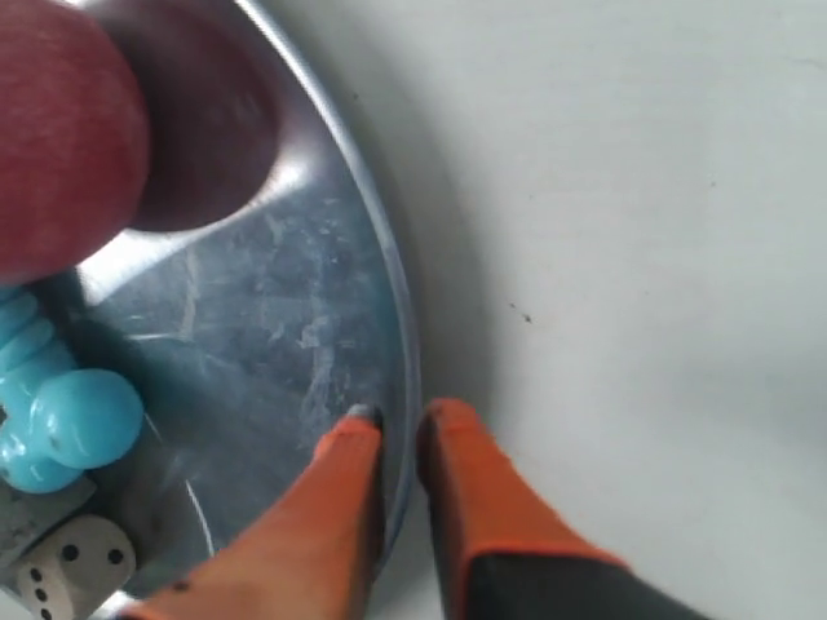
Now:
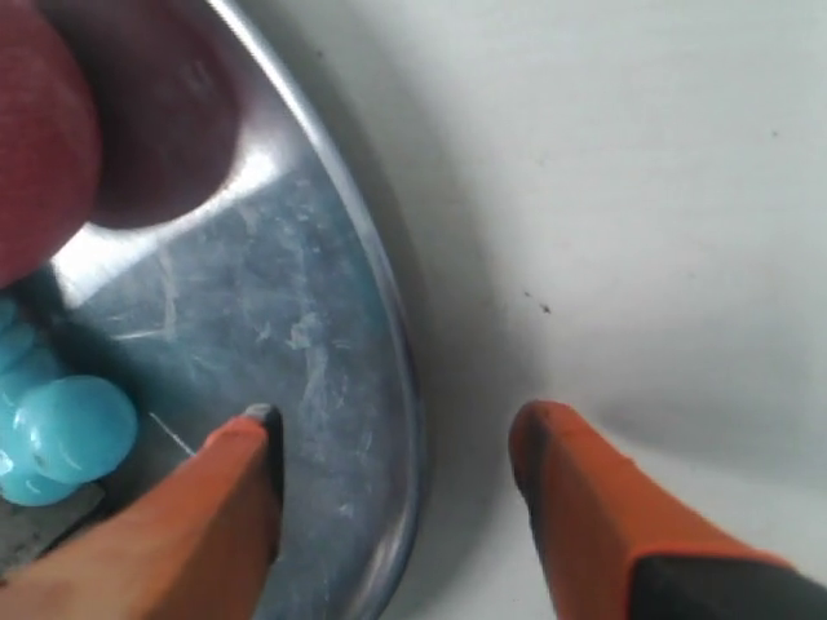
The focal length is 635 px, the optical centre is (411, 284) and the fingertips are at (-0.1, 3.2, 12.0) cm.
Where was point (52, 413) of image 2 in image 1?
[70, 401]
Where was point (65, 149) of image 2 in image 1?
[127, 158]
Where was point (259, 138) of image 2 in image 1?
[294, 158]
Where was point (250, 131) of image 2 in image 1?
[286, 151]
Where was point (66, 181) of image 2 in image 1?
[122, 189]
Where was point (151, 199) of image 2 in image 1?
[187, 208]
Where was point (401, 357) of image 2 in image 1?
[408, 359]
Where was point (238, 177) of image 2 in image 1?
[270, 192]
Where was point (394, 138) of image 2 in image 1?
[413, 168]
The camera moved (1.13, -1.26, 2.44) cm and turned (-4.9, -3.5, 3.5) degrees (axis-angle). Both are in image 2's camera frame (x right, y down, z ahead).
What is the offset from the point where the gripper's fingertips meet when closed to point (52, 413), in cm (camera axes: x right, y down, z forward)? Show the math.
In image 1: (70, 401)
Lens distortion: small
Corrected for the turn = (70, 401) rotated by (4.9, 3.5, -3.5) degrees = (128, 361)
Parallax in x = 128 - 52 = 76 px
Pixels from centre = 128 - 411 = -283 px
Depth = (focal length * move right - pixels from centre * move ahead) / parallax = (635 * 1.13 - (-283) * 2.44) / 76 = (717.55 - (-690.52)) / 76 = 1408.07 / 76 = 18.5 cm
Right of the camera = (x - centre x) * depth / focal length = (52 - 411) * 18.5 / 635 = -10.5 cm
Down from the camera = (y - centre y) * depth / focal length = (413 - 284) * 18.5 / 635 = 3.8 cm
From the fingertips = (right, down, depth) - fingertips = (-10.5, 3.8, 18.5) - (-0.1, 3.2, 12.0) = (-10.4, 0.6, 6.5) cm
Would the fingertips close on that exact spot? no
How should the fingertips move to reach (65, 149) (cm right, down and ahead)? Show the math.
In image 1: (127, 158)
Lens distortion: small
Corrected for the turn = (127, 158) rotated by (4.9, 3.5, -3.5) degrees = (159, 121)
Parallax in x = 159 - 65 = 94 px
Pixels from centre = 159 - 411 = -252 px
Depth = (focal length * move right - pixels from centre * move ahead) / parallax = (635 * 1.13 - (-252) * 2.44) / 94 = (717.55 - (-614.88)) / 94 = 1332.43 / 94 = 14.2 cm
Right of the camera = (x - centre x) * depth / focal length = (65 - 411) * 14.2 / 635 = -7.7 cm
Down from the camera = (y - centre y) * depth / focal length = (149 - 284) * 14.2 / 635 = -3.0 cm
From the fingertips = (right, down, depth) - fingertips = (-7.7, -3.0, 14.2) - (-0.1, 3.2, 12.0) = (-7.6, -6.2, 2.2) cm
Would the fingertips close on that exact spot? no
